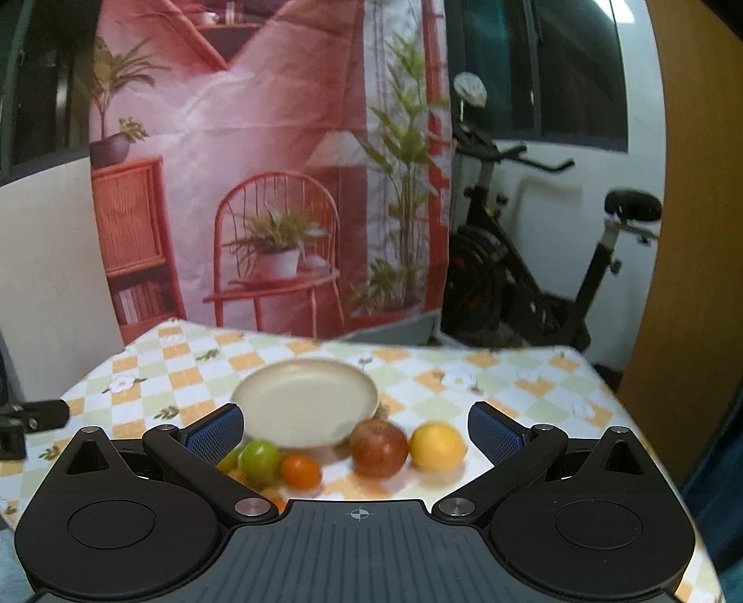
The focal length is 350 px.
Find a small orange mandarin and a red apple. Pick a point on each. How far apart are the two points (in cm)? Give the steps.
Small orange mandarin: at (301, 471), depth ≈ 33.1 cm
Red apple: at (378, 448), depth ≈ 33.1 cm
Gap in the image plane ≈ 8.3 cm
Depth gap = 33.1 - 33.1 = 0.0 cm
Total distance = √(gap in the image plane² + depth gap²) = √(8.3² + 0.0²) = 8.3 cm
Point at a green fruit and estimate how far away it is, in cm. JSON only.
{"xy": [259, 459], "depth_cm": 33.3}
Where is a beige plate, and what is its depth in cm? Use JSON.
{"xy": [304, 401], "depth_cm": 47.7}
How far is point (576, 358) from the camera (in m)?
0.571
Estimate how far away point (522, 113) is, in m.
1.393
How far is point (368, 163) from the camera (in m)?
1.095
